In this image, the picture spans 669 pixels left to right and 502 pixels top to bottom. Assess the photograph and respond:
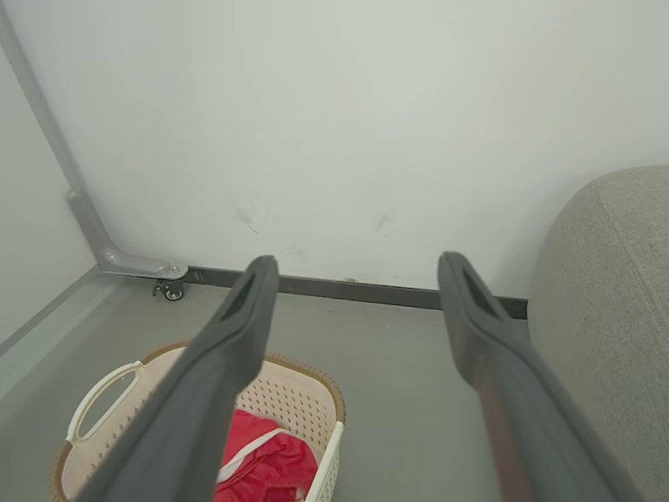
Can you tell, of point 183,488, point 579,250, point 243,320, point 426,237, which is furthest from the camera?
point 426,237

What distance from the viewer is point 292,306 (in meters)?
0.813

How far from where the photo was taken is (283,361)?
1.656 feet

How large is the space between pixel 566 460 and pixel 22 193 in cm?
86.4

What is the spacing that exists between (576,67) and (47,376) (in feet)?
3.121

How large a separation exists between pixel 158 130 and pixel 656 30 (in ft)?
2.283

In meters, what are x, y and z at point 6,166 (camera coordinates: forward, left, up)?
(0.659, 0.543, 0.140)

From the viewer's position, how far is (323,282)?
2.615ft

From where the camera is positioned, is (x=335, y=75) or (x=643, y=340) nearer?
(x=643, y=340)

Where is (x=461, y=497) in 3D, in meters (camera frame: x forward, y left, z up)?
(0.505, -0.162, -0.311)

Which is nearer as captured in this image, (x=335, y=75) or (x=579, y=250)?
(x=579, y=250)

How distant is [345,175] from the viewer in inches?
25.21

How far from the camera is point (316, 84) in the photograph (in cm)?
56.4

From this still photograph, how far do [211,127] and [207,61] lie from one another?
0.338 feet

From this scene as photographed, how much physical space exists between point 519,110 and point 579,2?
0.126m

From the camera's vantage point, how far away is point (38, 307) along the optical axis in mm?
733

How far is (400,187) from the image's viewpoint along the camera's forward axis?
0.626 m

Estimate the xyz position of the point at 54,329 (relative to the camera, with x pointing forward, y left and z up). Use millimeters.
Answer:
(771, 538, -150)

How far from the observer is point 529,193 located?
0.572 m

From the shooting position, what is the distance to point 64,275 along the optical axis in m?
0.779

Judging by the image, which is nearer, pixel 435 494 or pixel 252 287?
pixel 252 287

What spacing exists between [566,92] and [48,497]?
0.863 metres

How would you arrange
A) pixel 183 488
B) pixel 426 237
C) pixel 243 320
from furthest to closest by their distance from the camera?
pixel 426 237 → pixel 243 320 → pixel 183 488
